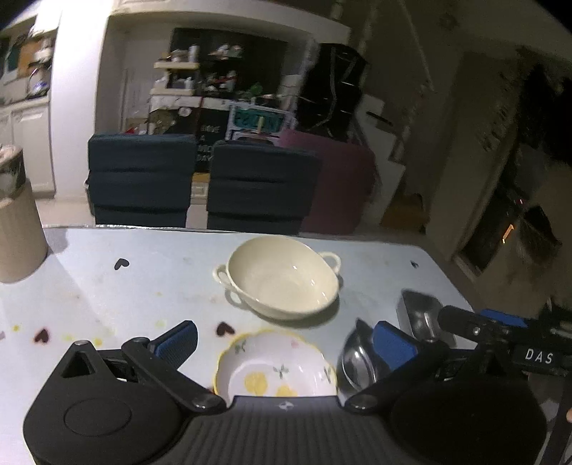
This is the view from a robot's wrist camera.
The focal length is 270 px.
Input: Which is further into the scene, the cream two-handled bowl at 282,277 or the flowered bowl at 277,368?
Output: cream two-handled bowl
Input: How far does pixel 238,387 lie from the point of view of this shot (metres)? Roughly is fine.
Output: 0.31
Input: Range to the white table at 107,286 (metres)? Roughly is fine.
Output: 0.37
